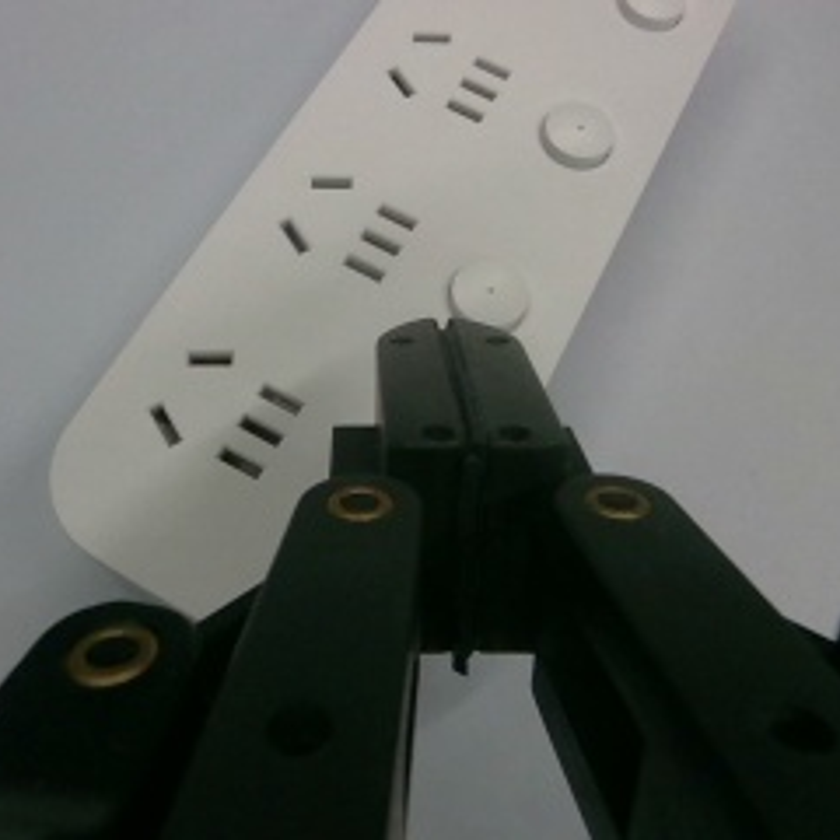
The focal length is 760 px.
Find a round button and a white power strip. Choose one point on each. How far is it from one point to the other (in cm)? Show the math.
Round button: pixel (575, 124), depth ≈ 15.1 cm
White power strip: pixel (435, 197), depth ≈ 14.5 cm
Difference across the image ≈ 3.3 cm
Depth difference = 15.1 - 14.5 = 0.6 cm
Total distance = √(difference across the image² + depth difference²) = √(3.3² + 0.6²) = 3.4 cm
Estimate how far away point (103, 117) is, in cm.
18.3
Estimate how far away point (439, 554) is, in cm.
8.7
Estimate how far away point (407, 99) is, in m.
0.15
